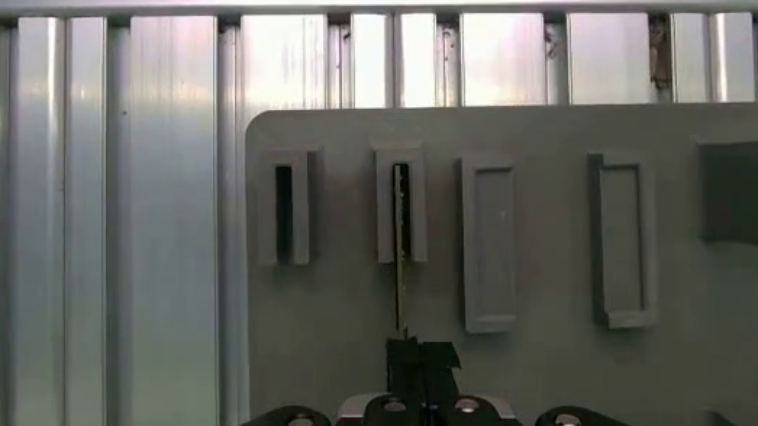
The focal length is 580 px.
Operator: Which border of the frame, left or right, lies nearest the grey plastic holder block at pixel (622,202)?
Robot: right
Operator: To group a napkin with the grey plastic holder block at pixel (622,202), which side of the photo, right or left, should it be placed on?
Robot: right
